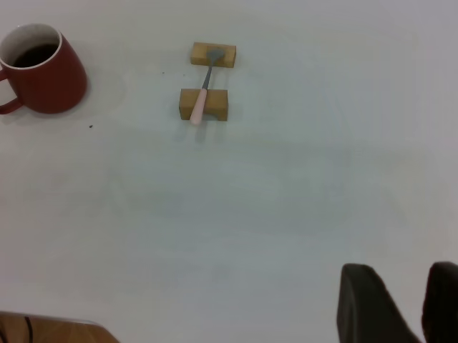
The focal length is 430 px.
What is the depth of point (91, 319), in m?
0.450
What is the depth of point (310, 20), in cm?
66.1
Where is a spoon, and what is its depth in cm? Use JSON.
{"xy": [213, 55], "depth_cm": 61.3}
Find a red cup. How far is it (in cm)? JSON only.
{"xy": [51, 86], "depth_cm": 53.4}
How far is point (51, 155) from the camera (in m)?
0.548
